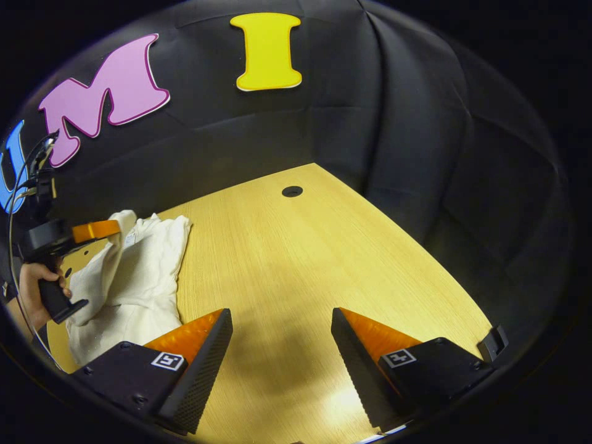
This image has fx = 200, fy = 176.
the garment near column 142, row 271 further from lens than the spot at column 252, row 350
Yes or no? Yes
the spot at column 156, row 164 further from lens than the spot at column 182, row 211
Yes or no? No
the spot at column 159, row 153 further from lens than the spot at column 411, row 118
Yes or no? No
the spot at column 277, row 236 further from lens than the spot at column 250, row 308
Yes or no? Yes
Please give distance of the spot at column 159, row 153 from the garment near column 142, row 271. 12.6 in
